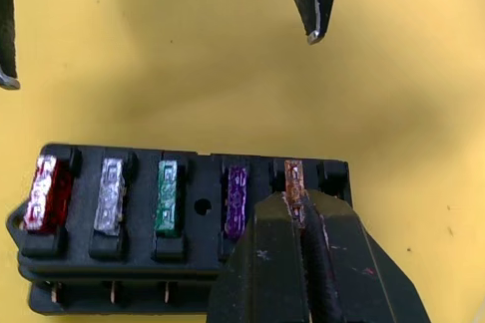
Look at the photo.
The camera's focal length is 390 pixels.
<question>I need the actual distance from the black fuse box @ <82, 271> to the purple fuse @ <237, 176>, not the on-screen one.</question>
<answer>~50 mm</answer>
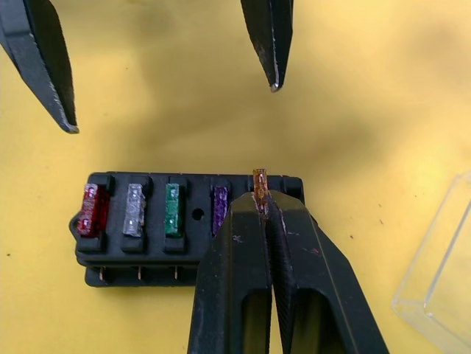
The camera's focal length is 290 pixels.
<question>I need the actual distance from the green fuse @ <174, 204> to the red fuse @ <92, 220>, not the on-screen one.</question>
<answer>~32 mm</answer>
